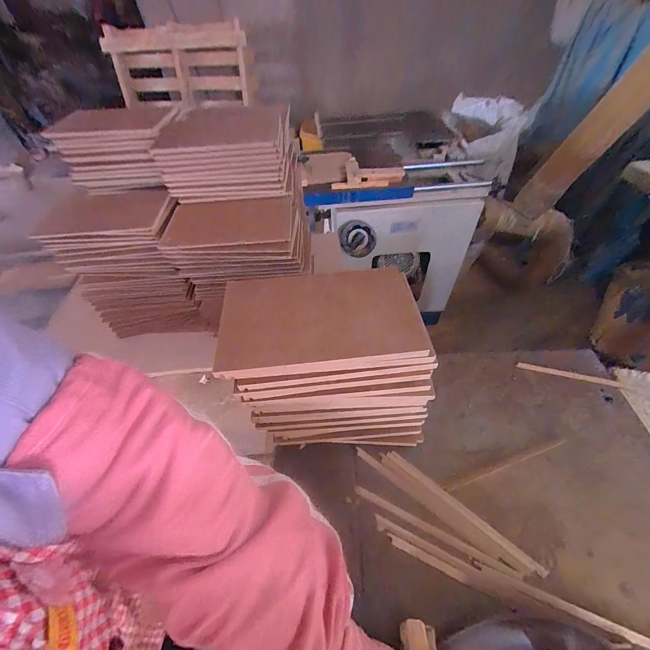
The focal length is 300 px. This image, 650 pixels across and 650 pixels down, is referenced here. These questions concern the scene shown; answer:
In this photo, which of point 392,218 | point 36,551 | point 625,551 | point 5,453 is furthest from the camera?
point 392,218

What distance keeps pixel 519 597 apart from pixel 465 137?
149.9cm

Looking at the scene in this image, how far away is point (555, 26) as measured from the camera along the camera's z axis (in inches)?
70.44

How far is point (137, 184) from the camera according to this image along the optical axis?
0.593 m

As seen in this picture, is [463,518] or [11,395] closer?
[11,395]

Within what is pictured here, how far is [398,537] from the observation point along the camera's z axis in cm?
36.0

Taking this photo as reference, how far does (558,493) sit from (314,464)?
0.308 m

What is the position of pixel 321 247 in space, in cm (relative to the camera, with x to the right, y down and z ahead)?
(-1.1, -24.8, 95.9)

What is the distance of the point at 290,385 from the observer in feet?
0.982

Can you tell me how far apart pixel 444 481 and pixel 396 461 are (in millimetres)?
65

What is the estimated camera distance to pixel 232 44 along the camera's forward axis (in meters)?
2.001

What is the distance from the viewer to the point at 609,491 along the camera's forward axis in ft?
1.233

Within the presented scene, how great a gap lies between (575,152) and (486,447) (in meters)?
1.071

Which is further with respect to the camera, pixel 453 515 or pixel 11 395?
pixel 453 515

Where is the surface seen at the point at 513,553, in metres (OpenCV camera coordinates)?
(0.213, 0.258, 0.340)

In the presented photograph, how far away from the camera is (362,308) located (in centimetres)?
30.7

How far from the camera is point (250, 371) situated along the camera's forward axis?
277mm

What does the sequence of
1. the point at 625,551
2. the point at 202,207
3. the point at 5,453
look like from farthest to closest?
the point at 202,207 > the point at 625,551 > the point at 5,453

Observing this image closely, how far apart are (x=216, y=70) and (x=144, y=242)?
2429 millimetres

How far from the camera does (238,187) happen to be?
52.2cm

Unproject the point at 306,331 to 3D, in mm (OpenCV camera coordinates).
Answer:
(-18, 7, 302)

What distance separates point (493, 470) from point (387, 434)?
0.479 feet
